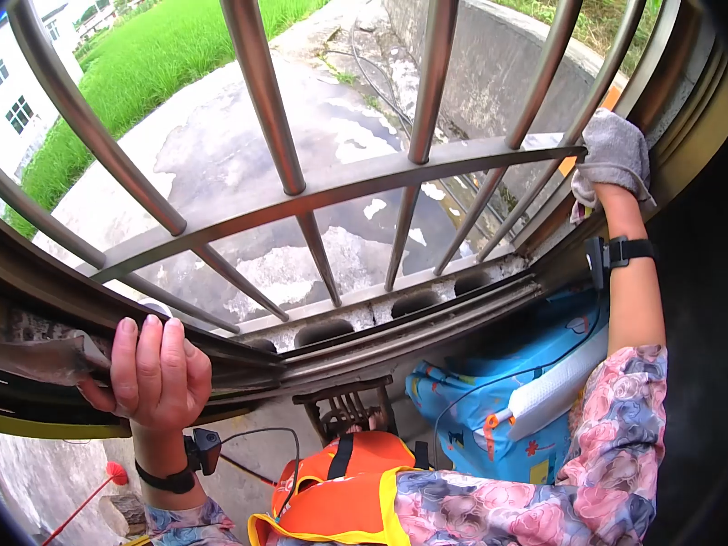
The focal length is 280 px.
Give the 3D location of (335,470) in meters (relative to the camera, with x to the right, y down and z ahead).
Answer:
(-0.047, 0.349, 0.402)

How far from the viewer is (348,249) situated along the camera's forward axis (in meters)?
2.005

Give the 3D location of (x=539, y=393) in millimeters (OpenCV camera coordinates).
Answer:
(399, 278, 503)

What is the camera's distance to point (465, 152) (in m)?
0.242

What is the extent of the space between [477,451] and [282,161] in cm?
85.1

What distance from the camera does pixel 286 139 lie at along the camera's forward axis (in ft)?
0.576

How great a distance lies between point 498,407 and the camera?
1.970ft

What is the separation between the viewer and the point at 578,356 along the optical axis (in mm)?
547

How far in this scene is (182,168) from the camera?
2325 millimetres

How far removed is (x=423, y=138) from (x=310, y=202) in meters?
0.112

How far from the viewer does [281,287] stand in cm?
187.7

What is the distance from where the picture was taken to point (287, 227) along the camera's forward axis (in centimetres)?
205.0

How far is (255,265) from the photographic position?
6.372 ft

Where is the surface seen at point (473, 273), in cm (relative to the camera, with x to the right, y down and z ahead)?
(26.7, 0.3, 64.6)

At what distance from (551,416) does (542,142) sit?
2.189 feet
